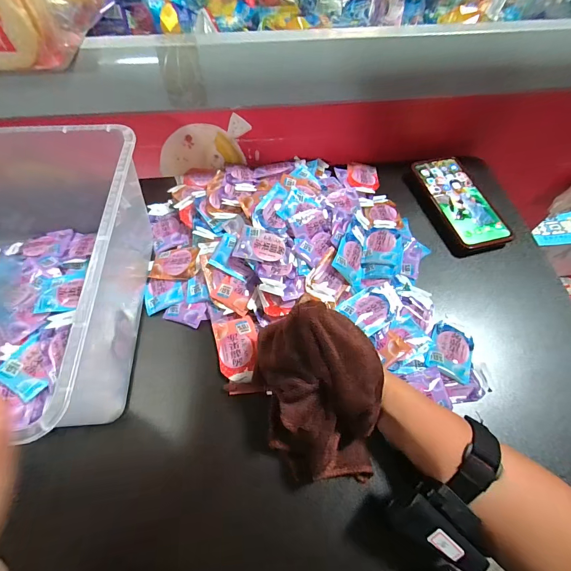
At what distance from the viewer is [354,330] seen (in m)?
0.281

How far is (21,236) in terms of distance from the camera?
45.0 centimetres

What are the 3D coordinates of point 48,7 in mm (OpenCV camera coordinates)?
(-225, -264, 298)

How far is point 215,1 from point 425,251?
2.340ft

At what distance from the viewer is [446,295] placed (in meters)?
0.397

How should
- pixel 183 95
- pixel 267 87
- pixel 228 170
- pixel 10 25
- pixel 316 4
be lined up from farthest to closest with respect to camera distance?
pixel 316 4
pixel 228 170
pixel 267 87
pixel 183 95
pixel 10 25

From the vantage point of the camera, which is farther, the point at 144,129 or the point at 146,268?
the point at 144,129

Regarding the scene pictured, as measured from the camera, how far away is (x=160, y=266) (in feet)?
1.302

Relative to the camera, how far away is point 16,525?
26.5 cm

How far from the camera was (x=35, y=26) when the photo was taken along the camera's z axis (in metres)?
0.280

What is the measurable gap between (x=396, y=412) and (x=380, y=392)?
25 mm

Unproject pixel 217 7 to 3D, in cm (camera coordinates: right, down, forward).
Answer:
(-14.4, -59.1, 66.8)

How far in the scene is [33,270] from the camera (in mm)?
371

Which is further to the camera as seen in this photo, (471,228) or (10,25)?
(471,228)

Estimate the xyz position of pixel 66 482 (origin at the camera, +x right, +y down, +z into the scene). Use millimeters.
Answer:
(-208, 187, 297)

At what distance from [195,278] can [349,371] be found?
22.1 centimetres

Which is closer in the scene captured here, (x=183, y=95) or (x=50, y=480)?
(x=50, y=480)

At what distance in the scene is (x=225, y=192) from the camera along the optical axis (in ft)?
1.423

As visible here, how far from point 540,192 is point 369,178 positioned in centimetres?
43.2

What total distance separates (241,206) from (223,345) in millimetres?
180

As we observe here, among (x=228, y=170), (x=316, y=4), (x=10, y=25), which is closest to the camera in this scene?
(x=10, y=25)

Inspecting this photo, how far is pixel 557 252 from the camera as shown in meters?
0.912

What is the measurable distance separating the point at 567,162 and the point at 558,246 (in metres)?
0.411
